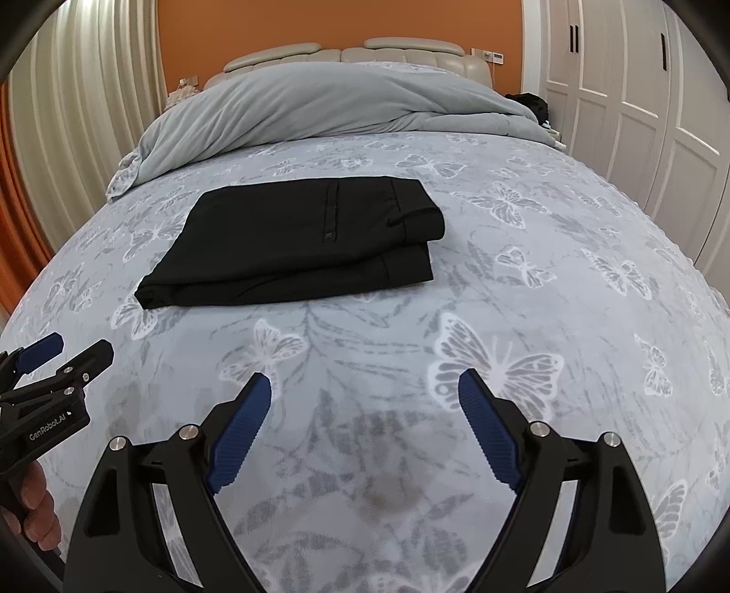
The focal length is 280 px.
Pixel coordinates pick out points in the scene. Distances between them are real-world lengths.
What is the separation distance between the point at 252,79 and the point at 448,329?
2.940 feet

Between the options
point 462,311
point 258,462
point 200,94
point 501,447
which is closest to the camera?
point 501,447

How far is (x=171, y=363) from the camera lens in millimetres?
201

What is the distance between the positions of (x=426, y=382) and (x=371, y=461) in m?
0.067

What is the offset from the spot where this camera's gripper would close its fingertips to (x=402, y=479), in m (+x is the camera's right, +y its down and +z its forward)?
(0.022, 0.069, 0.008)

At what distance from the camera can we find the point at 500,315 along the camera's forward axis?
22.0 centimetres

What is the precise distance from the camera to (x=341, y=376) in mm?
191

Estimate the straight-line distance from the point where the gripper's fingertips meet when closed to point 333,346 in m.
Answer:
0.085

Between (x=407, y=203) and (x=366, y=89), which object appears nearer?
(x=407, y=203)

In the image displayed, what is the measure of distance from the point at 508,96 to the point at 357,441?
2.127m

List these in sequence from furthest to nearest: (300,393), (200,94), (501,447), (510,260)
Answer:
(200,94)
(510,260)
(300,393)
(501,447)

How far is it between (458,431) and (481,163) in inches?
22.23

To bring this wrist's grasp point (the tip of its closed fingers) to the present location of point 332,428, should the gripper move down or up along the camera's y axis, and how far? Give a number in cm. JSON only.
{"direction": "down", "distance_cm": 4.6}

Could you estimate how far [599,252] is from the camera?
281mm

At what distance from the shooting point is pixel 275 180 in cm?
49.0

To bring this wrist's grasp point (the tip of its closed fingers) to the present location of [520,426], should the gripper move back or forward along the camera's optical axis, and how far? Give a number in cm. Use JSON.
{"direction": "back", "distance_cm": 5.6}

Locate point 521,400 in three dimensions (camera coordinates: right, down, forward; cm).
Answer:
(11.0, 7.2, 16.4)

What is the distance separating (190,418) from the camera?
0.166 metres

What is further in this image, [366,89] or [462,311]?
[366,89]

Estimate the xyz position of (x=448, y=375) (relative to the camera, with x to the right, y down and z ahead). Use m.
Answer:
(0.060, 0.055, 0.186)

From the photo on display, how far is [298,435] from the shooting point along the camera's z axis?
0.525 ft

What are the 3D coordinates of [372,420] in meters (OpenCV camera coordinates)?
(0.006, 0.078, 0.166)

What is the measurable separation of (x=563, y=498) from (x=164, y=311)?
1.261 feet

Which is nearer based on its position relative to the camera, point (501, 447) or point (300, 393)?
point (501, 447)

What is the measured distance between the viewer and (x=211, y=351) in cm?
21.1

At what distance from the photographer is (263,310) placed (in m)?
0.242

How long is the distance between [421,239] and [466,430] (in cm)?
16.3
